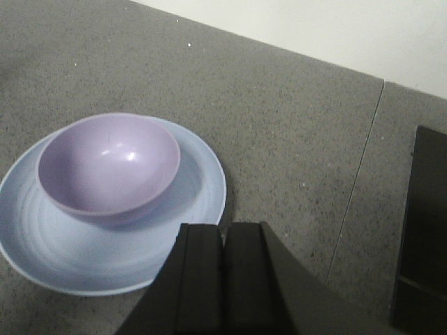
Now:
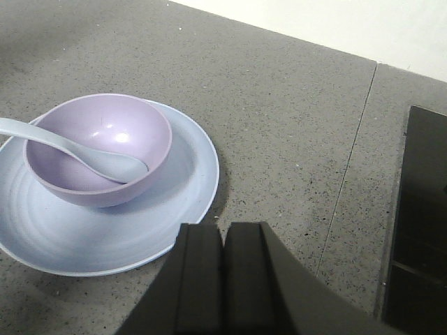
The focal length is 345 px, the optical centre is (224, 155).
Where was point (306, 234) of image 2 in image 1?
[311, 255]
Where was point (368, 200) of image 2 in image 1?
[374, 221]
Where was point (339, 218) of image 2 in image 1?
[344, 239]
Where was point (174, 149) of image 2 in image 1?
[182, 166]
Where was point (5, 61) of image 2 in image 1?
[19, 76]
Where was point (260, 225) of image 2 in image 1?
on the gripper
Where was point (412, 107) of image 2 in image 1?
[419, 127]
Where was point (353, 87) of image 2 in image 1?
[360, 105]
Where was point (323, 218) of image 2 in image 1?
[329, 239]
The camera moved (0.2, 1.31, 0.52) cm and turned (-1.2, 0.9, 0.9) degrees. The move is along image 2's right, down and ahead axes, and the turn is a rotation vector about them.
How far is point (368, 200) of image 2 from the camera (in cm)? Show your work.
In image 1: (374, 221)
Lens distortion: small
With the camera's turn undone = (374, 221) rotated by (1.2, -0.9, -0.9) degrees = (368, 211)
Disparity in y = 211 − 200 = 11 px
Pixels from centre = 211 − 155 = 56 px
Depth = (focal length × move down − pixels from centre × move ahead) ÷ disparity = (345 × 1.31 − 56 × 0.52) ÷ 11 = (451.95 − 29.12) ÷ 11 = 422.83 ÷ 11 = 38.4 cm
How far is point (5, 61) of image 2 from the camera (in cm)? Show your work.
In image 1: (19, 76)
Lens distortion: small
With the camera's turn undone = (19, 76) rotated by (1.2, -0.9, -0.9) degrees = (9, 71)
Disparity in y = 71 − 61 = 10 px
Pixels from centre = 71 − 155 = -84 px
Depth = (focal length × move down − pixels from centre × move ahead) ÷ disparity = (345 × 1.31 − (-84) × 0.52) ÷ 10 = (451.95 − (-43.68)) ÷ 10 = 495.63 ÷ 10 = 49.6 cm
